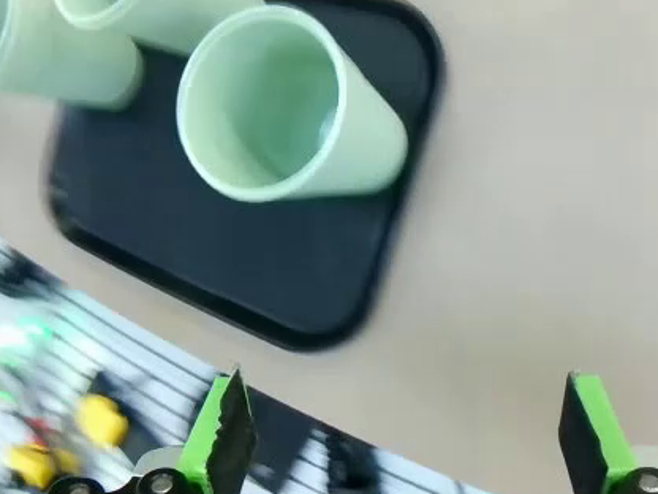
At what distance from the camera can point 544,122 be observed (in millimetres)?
360

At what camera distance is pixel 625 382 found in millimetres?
348

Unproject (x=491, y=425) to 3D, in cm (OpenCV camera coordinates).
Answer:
(11.3, 12.8, 38.4)

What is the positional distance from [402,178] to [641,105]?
0.568ft

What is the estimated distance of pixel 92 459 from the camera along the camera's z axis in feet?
2.38

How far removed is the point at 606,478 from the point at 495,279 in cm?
29.1

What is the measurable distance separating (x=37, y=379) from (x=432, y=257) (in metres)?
0.63

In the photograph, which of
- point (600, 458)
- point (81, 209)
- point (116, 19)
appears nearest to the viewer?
point (600, 458)

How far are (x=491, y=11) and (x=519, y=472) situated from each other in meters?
0.33

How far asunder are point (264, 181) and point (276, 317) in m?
0.15

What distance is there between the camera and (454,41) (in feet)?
1.24

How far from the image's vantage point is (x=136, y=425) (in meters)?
0.68

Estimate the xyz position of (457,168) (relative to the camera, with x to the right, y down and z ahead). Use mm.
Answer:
(88, -54, 383)

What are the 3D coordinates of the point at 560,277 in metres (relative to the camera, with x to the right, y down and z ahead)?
(0.155, 0.021, 0.362)

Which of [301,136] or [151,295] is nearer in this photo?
[301,136]

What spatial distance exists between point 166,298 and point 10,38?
0.25 m

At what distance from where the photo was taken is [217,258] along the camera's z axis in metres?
0.45

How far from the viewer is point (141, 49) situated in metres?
0.47

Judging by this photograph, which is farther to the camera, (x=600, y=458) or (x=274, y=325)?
(x=274, y=325)

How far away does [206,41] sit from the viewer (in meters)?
0.26

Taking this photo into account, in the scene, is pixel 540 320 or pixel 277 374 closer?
pixel 540 320

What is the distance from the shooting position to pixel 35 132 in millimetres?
527

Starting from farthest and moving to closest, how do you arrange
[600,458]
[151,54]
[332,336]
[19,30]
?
[151,54], [332,336], [19,30], [600,458]
